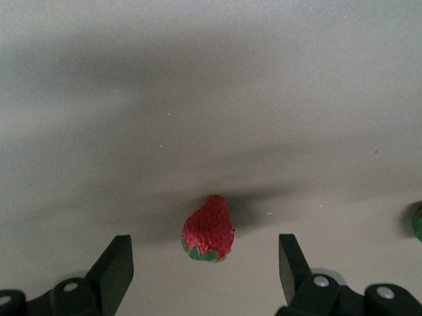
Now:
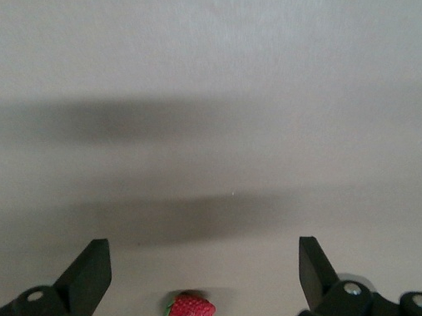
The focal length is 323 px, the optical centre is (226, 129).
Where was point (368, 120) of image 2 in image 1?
out of view
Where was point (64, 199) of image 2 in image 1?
[292, 111]
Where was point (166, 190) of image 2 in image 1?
out of view
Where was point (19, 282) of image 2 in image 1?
[243, 213]
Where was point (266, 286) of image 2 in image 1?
out of view
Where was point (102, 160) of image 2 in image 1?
[341, 51]
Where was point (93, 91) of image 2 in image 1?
out of view
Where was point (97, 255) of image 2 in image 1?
on the gripper
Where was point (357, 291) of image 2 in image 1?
on the gripper
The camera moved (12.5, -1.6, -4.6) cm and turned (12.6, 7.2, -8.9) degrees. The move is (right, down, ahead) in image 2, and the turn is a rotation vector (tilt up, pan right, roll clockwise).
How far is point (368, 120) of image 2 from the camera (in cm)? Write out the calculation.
Same point in image 1: out of view, so can't triangulate
Depth ≈ 23.4 cm
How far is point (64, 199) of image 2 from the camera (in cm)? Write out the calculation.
Same point in image 1: (292, 111)
Lens distortion: small
With the camera's turn undone = (292, 111) rotated by (-12.6, -7.2, 8.9) degrees = (248, 189)
Disparity in x = 248 - 64 = 184 px
Pixels from centre = 248 - 226 = 22 px
Depth = (focal length · move right - pixels from centre · move ahead) / disparity = (323 · 12.5 - 22 · (-4.6)) / 184 = (4037.5 - (-101.2)) / 184 = 4138.7 / 184 = 22.5 cm
